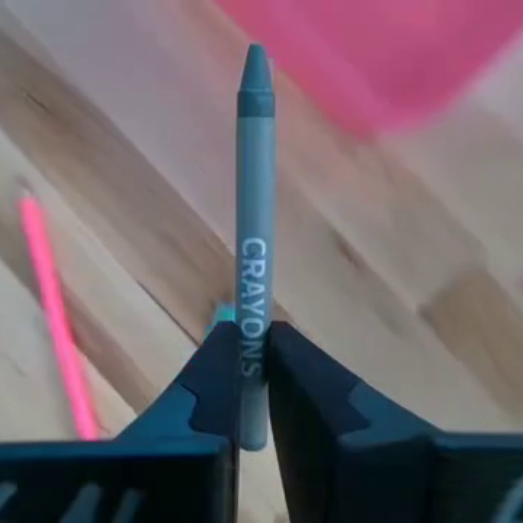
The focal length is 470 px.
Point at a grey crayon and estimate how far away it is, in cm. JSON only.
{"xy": [252, 218], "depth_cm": 9.5}
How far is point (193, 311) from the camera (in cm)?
23.0
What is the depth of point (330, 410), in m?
0.066
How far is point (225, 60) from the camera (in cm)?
22.9
